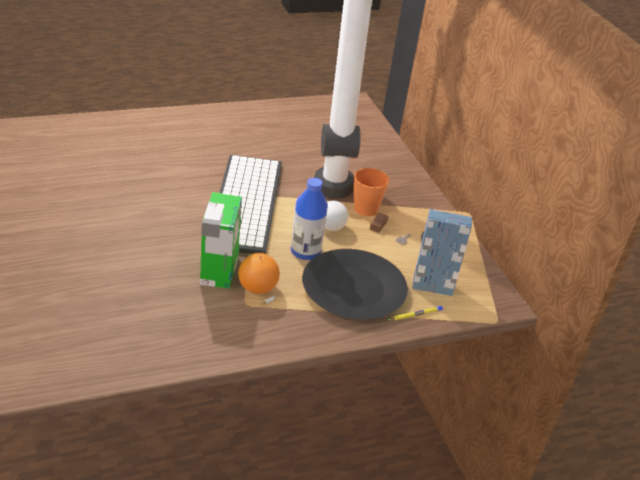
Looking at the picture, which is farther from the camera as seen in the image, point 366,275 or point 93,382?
point 366,275

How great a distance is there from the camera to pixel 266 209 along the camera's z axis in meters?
1.921

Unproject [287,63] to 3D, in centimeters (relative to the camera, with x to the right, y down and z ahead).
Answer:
(-17.0, -92.2, 442.5)

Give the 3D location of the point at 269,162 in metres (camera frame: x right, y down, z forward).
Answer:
(-0.124, -0.190, 2.074)

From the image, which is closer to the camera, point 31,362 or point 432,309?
point 31,362

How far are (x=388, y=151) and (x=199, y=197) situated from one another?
21.20 inches

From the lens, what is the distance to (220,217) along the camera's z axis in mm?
1647

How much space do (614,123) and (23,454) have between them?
5.849 ft

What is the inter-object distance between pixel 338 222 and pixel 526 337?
22.81 inches

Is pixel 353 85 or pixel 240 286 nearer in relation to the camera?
pixel 240 286

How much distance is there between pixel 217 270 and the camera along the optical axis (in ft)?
5.570

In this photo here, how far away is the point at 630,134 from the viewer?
164.1 centimetres

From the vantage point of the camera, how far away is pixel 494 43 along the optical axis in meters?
2.049

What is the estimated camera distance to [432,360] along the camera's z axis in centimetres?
259.1

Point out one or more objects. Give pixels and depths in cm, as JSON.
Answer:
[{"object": "keyboard", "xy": [256, 198], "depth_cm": 195.0}]

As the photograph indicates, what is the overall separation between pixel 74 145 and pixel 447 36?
100.7 cm

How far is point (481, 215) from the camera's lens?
2.208 m

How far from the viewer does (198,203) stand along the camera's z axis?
6.368ft
